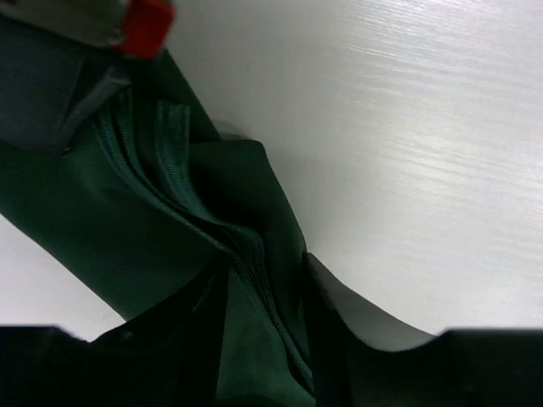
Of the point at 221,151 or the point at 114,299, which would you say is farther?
the point at 114,299

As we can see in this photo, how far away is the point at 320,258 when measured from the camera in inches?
5.93

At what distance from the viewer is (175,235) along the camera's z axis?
0.134 meters

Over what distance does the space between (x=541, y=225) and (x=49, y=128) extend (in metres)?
0.158

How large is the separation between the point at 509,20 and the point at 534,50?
12 millimetres

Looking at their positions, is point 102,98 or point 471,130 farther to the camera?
point 471,130

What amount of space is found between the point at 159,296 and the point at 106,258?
0.084 feet

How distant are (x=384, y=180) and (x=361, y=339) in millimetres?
73

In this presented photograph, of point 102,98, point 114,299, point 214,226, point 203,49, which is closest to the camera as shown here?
point 102,98

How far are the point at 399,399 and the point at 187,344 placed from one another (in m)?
0.043

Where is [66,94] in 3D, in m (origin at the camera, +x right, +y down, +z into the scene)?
(-0.043, -0.023, 0.081)

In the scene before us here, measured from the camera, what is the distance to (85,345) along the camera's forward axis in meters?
0.040

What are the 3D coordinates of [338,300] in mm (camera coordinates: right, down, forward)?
(17, 25, 96)

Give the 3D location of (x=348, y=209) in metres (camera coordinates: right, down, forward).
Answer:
(0.027, 0.002, 0.137)

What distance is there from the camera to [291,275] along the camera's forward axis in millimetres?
139

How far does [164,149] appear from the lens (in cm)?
11.0

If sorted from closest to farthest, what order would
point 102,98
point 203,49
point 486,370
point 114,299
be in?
point 486,370, point 102,98, point 203,49, point 114,299

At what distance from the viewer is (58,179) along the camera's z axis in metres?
0.122

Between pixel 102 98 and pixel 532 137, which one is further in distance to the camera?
pixel 532 137

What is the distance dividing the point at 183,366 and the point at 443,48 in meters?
0.102

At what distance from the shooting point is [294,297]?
0.472 ft

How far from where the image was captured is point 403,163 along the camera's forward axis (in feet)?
0.410

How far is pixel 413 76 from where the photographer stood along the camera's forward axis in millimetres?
109
